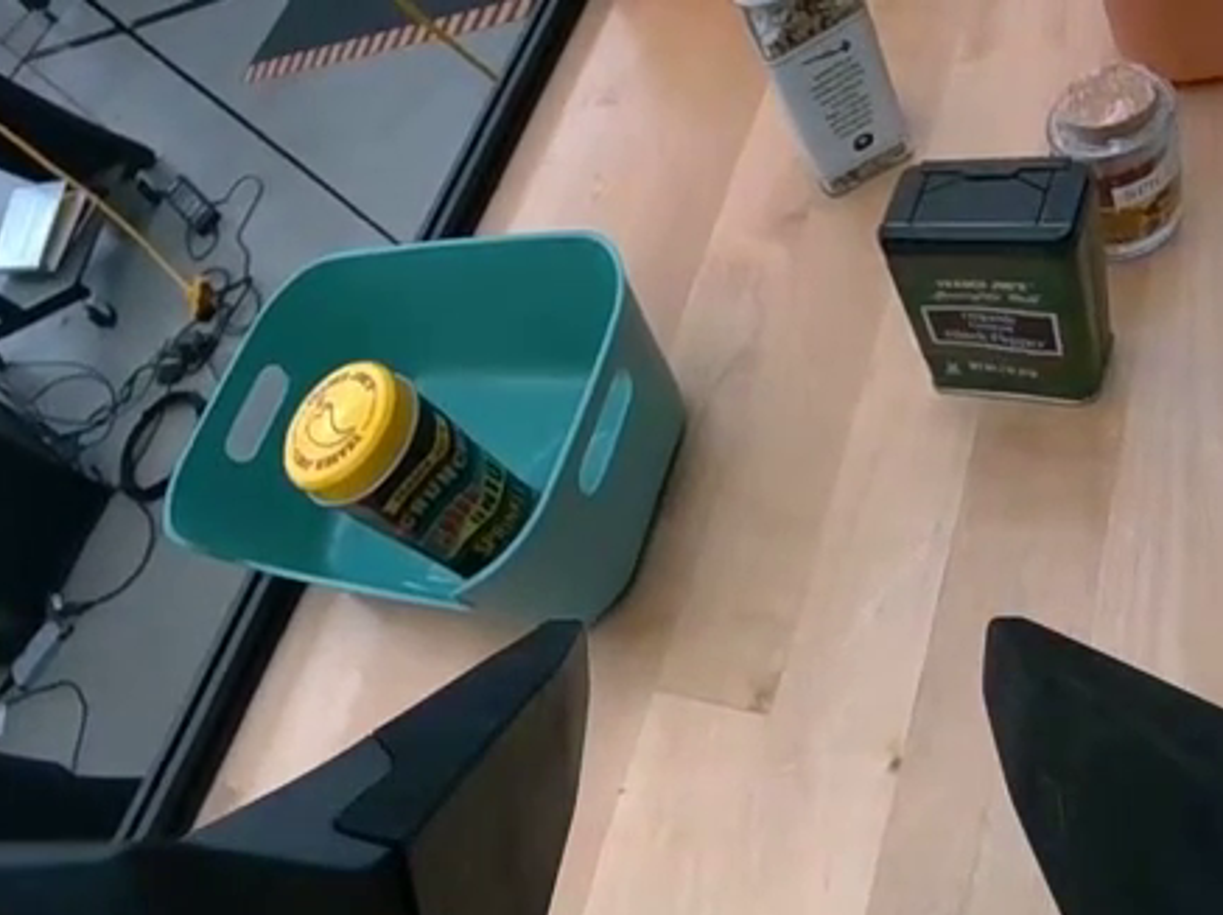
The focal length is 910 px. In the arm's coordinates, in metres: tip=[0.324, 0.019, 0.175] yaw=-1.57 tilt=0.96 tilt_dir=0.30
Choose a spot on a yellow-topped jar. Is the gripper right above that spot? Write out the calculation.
Yellow-topped jar: pixel (384, 460)
Spot straight below the gripper: (985, 895)
Offset right in the picture ≈ -0.154 m
Offset up in the picture ≈ 0.125 m
Picture right, in the arm's axes = (cos(yaw), sin(yaw)) = (cos(-1.57), sin(-1.57)) = (0.001, -1.000)
Picture up, in the arm's axes = (-sin(yaw), cos(yaw)) = (1.000, 0.001)
Move = offset right * picture right + offset up * picture up = -0.154 * (0.001, -1.000) + 0.125 * (1.000, 0.001) = (0.125, 0.154) m
Goal = tip + move = (0.324, 0.019) + (0.125, 0.154) = (0.449, 0.173) m
Length of the move = sqrt(0.125^2 + 0.154^2) = 0.198 m
Lined up (within 0.02 m)? 0.198 >= 0.02, so no
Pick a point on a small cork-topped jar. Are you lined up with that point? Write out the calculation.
Small cork-topped jar: pixel (1112, 124)
Spot straight below the gripper: (985, 895)
Offset right in the picture ≈ 0.082 m
Offset up in the picture ≈ 0.209 m
Picture right, in the arm's axes = (cos(yaw), sin(yaw)) = (cos(-1.57), sin(-1.57)) = (0.001, -1.000)
Picture up, in the arm's axes = (-sin(yaw), cos(yaw)) = (1.000, 0.001)
Move = offset right * picture right + offset up * picture up = 0.082 * (0.001, -1.000) + 0.209 * (1.000, 0.001) = (0.209, -0.082) m
Goal = tip + move = (0.324, 0.019) + (0.209, -0.082) = (0.533, -0.063) m
Length of the move = sqrt(0.209^2 + (-0.082)^2) = 0.225 m
Lined up (within 0.02 m)? 0.225 >= 0.02, so no
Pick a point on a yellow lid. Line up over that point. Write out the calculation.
Yellow lid: pixel (359, 407)
Spot straight below the gripper: (985, 895)
Offset right in the picture ≈ -0.160 m
Offset up in the picture ≈ 0.141 m
Picture right, in the arm's axes = (cos(yaw), sin(yaw)) = (cos(-1.57), sin(-1.57)) = (0.001, -1.000)
Picture up, in the arm's axes = (-sin(yaw), cos(yaw)) = (1.000, 0.001)
Move = offset right * picture right + offset up * picture up = -0.160 * (0.001, -1.000) + 0.141 * (1.000, 0.001) = (0.141, 0.160) m
Goal = tip + move = (0.324, 0.019) + (0.141, 0.160) = (0.465, 0.179) m
Length of the move = sqrt(0.141^2 + 0.160^2) = 0.213 m
Lined up before moving (within 0.02 m)? 0.213 >= 0.02, so no
